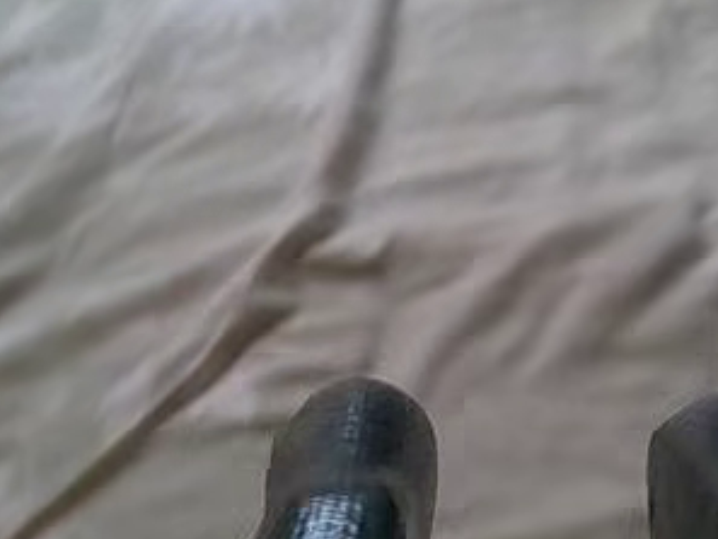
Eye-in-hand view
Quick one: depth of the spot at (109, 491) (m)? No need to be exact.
about 0.36 m

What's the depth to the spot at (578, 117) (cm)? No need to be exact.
about 47 cm

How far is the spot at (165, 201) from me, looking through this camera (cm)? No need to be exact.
about 47 cm

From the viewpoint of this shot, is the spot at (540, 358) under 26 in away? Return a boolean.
true

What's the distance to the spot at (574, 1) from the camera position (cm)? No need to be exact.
about 55 cm

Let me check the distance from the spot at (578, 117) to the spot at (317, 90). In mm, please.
about 134 mm

